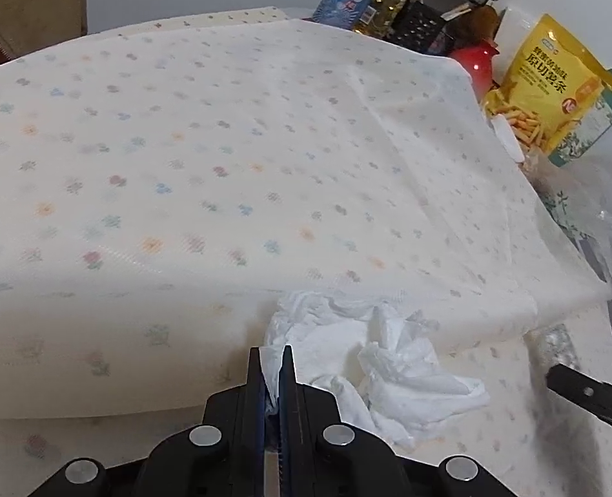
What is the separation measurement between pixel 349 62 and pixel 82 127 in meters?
0.329

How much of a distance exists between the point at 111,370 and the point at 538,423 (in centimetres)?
26.1

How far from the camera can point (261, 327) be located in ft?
0.451

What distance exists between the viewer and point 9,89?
0.152 m

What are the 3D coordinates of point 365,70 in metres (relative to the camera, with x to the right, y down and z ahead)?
(0.071, -0.200, 0.414)

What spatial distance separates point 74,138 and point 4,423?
0.134 metres

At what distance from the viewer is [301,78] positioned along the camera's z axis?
1.125 feet

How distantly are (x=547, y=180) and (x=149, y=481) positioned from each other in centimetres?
58.8

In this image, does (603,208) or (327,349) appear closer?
(327,349)

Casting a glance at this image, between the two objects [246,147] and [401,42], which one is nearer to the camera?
[246,147]

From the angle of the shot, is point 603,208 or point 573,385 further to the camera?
point 603,208

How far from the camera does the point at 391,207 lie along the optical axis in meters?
0.267

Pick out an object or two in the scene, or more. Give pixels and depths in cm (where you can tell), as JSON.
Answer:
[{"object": "crumpled white tissue", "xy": [370, 362]}, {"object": "yellow snack bag", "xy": [548, 95], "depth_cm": 62.0}]

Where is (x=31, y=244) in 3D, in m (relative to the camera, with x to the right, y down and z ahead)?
(-0.100, -0.002, 0.120)

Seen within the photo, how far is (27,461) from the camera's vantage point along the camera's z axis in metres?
0.081

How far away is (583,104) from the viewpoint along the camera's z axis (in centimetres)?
60.4

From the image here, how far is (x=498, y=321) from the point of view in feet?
0.719

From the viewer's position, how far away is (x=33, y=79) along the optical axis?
166 millimetres
